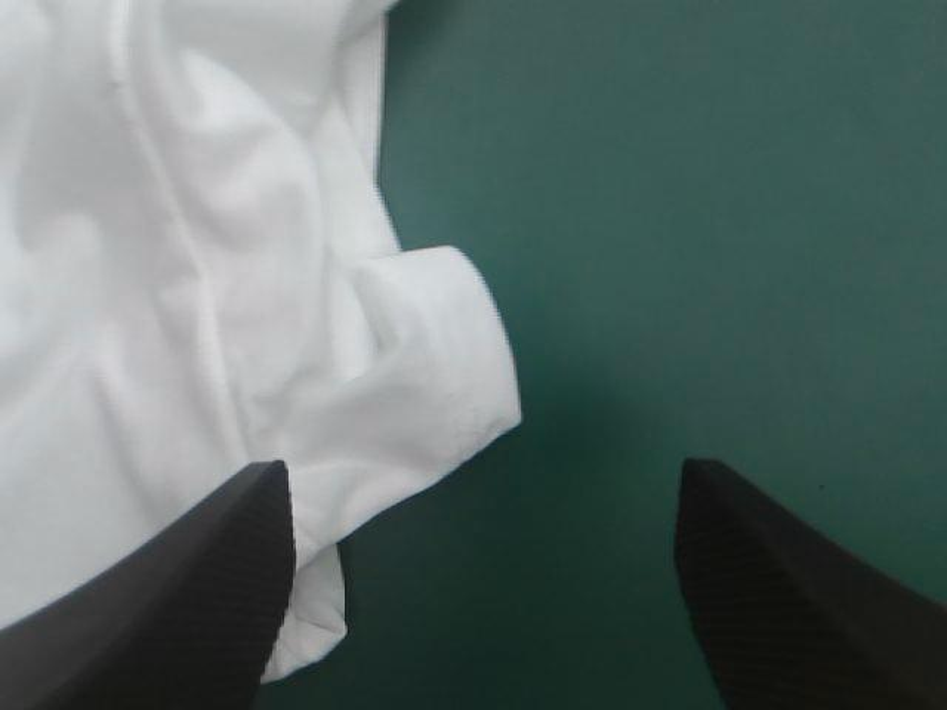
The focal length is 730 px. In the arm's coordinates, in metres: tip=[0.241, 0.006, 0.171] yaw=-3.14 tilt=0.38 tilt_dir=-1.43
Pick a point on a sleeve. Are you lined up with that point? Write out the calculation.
Sleeve: at (428, 355)
Spot straight below the gripper: (490, 444)
Offset right in the image ~ -0.016 m
Offset up in the image ~ 0.024 m
Image right, in the arm's axes = (cos(yaw), sin(yaw)) = (cos(-3.14), sin(-3.14)) = (-1.000, -0.002)
Image up, in the arm's axes = (-sin(yaw), cos(yaw)) = (0.002, -1.000)
Move = offset right * image right + offset up * image up = -0.016 * (-1.000, -0.002) + 0.024 * (0.002, -1.000) = (0.016, -0.024) m
New position = tip + move = (0.241, 0.006) + (0.016, -0.024) = (0.257, -0.018) m
Distance to move = sqrt(0.016**2 + (-0.024)**2) = 0.029 m
Lined up (within 0.02 m)? 0.029 >= 0.02, so no
